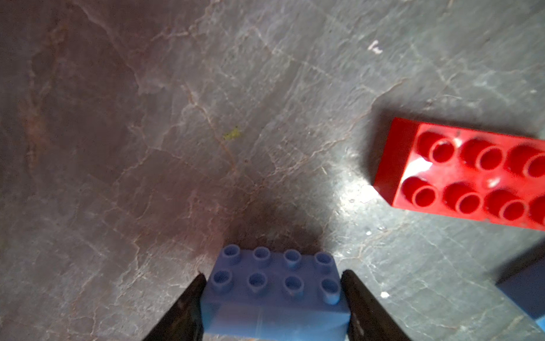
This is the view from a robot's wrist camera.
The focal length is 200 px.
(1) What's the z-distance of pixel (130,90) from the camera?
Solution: That's 9.0 cm.
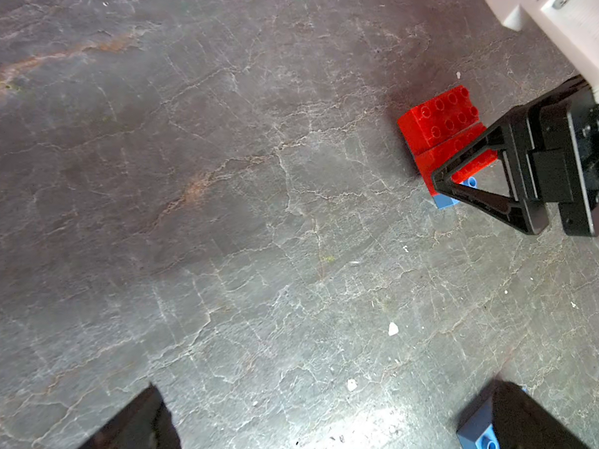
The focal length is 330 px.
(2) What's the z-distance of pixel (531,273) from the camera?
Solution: That's 30.5 cm.
